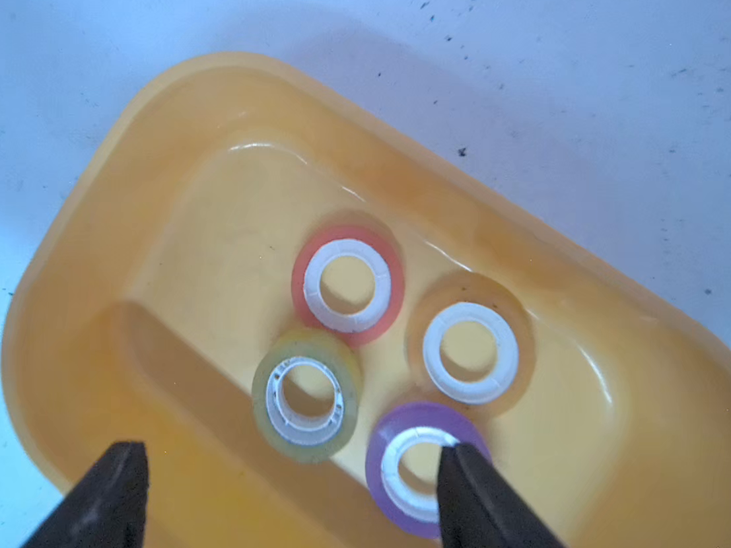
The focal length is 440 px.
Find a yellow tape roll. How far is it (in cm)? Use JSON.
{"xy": [302, 436], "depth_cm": 19.0}
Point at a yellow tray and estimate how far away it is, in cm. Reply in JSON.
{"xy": [636, 447], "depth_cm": 18.2}
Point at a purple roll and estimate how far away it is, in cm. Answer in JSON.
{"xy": [421, 422], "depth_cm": 19.0}
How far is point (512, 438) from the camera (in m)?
0.20
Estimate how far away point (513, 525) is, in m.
0.07
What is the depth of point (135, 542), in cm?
9.0
